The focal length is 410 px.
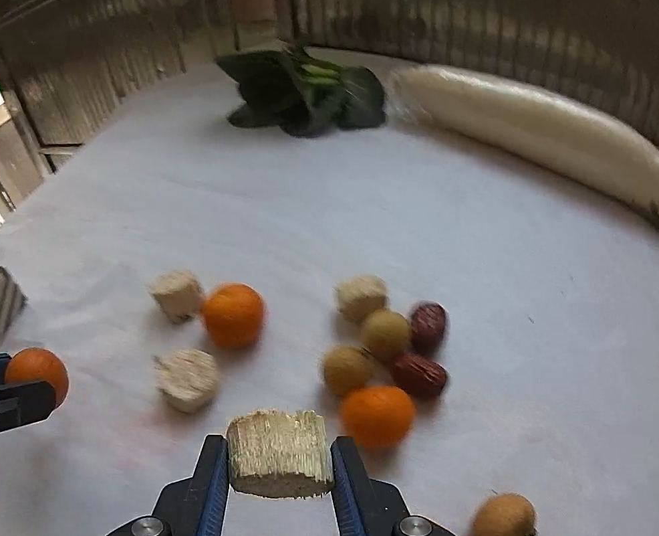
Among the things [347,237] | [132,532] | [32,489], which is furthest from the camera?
[347,237]

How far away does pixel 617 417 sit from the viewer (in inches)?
6.89

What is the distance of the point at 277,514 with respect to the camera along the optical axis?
15.1 centimetres

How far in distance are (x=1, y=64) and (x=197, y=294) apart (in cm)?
110.7

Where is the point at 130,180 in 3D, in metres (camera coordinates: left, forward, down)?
(0.178, 0.343, -0.087)

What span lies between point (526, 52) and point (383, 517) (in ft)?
1.853

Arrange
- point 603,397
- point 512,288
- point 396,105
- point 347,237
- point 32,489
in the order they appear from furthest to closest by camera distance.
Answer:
point 396,105 > point 347,237 > point 512,288 > point 603,397 > point 32,489

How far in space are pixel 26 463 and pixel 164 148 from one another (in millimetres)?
315

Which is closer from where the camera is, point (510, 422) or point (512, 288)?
point (510, 422)

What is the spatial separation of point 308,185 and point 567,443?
0.808 feet

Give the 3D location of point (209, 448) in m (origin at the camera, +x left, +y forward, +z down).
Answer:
(0.033, 0.102, 0.049)

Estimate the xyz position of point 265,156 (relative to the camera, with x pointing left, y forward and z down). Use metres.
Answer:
(0.053, 0.347, -0.098)

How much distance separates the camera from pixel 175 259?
26.2cm

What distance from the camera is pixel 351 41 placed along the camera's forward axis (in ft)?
1.776

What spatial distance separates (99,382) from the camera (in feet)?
0.643

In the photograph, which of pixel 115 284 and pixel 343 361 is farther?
pixel 115 284

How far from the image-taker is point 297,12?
20.67 inches

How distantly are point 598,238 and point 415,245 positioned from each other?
0.511 feet

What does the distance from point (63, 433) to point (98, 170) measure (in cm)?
28.8

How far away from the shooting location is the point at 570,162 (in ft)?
1.016

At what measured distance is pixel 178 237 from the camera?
0.278 meters

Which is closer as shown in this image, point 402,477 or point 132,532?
point 132,532

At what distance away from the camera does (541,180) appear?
32.1 centimetres
